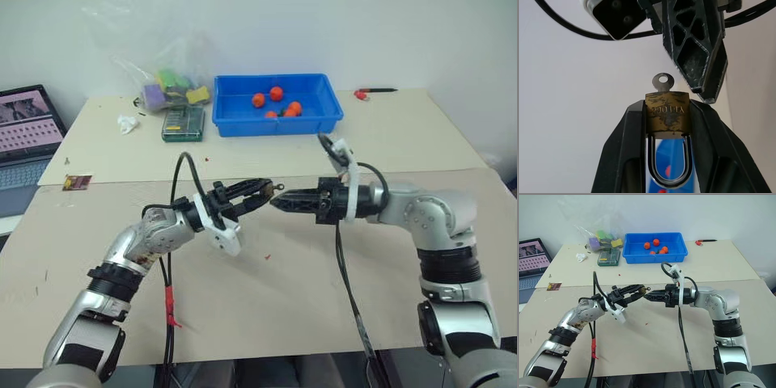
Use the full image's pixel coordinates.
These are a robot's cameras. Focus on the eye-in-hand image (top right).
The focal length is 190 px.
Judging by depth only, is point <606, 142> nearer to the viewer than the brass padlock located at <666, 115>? Yes
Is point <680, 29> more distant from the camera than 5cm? Yes
